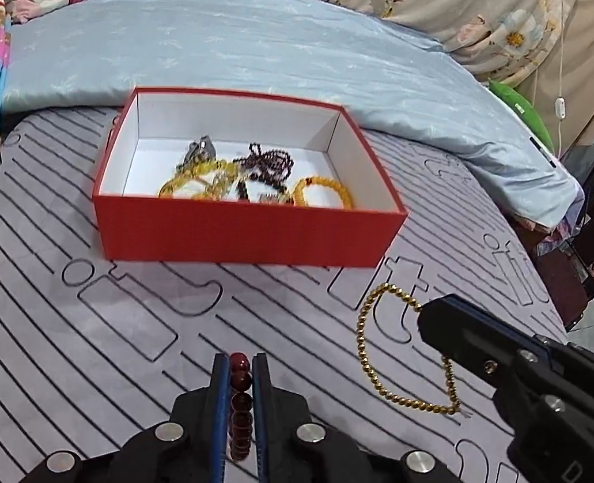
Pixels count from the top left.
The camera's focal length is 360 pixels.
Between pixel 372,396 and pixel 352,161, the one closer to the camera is pixel 372,396.
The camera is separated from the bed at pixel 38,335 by 18 centimetres.
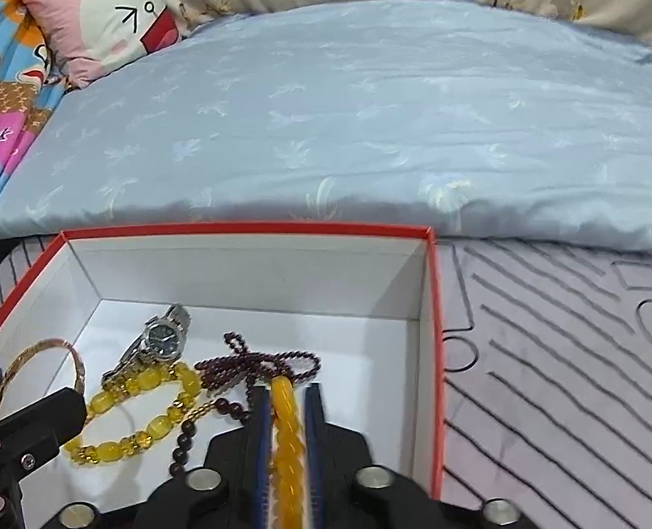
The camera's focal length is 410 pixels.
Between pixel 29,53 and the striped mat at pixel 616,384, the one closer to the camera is the striped mat at pixel 616,384.
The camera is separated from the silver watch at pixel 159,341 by 22 centimetres.
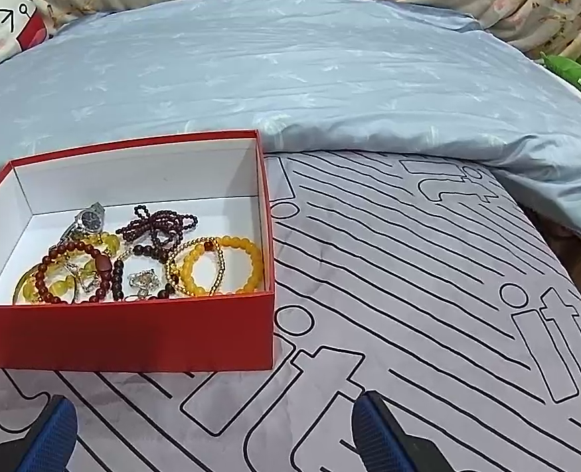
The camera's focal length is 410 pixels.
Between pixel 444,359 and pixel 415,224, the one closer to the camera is pixel 444,359.
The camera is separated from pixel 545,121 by 54 centimetres.
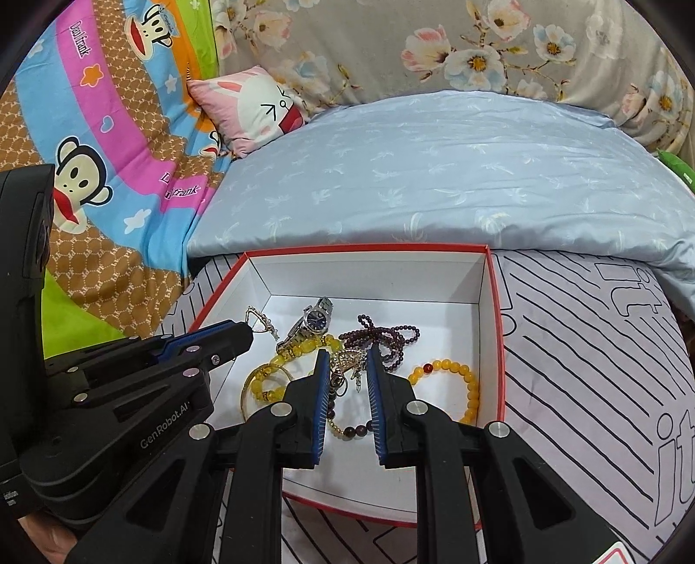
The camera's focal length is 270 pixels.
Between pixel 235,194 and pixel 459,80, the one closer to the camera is pixel 235,194.
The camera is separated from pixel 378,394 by 9 centimetres.
